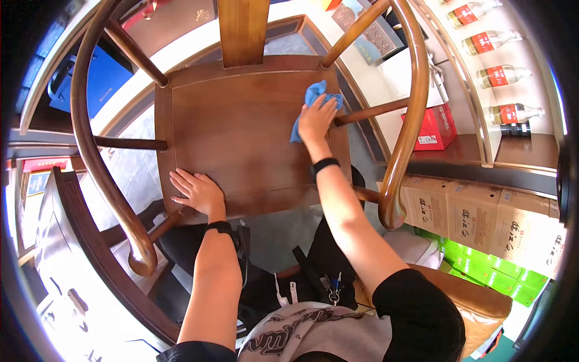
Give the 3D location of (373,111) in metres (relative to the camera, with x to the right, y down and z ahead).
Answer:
(0.191, -0.156, 0.366)

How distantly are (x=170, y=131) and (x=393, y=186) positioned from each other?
544 mm

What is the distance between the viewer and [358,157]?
1.025 m

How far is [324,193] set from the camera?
1.220ft

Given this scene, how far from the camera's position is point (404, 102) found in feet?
0.923

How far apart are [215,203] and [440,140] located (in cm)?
97.2

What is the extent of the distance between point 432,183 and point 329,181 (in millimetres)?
678

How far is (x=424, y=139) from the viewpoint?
0.755m

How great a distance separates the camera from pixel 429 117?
2.154 feet

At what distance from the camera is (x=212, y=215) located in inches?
15.87

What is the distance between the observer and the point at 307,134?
0.430 meters

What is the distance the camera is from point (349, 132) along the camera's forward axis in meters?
1.005

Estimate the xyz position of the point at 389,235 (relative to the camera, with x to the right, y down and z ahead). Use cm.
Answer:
(64.5, 34.8, 101.8)

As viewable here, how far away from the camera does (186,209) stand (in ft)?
1.475

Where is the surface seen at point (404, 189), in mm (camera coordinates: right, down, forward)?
(612, 45, 838)
